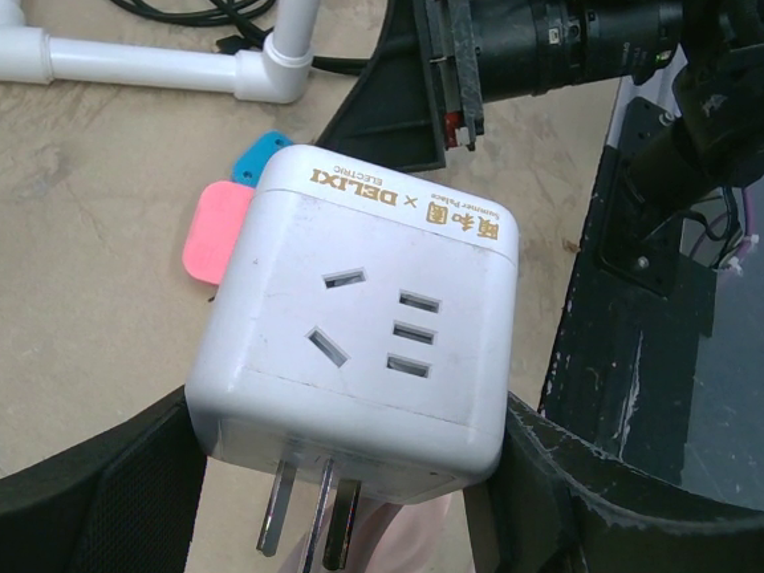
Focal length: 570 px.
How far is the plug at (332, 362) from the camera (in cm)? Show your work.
True span ~ 5.3 cm
Opposite edges: (208, 324), (504, 416)
Span in the image = sqrt((504 - 208)**2 + (416 - 324)**2) = 310 px
Distance = focal length * true span / span in the image = 570 * 5.3 / 310 = 9.7 cm
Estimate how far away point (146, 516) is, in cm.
9.4
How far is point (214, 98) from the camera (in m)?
0.411
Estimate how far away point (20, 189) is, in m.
0.345
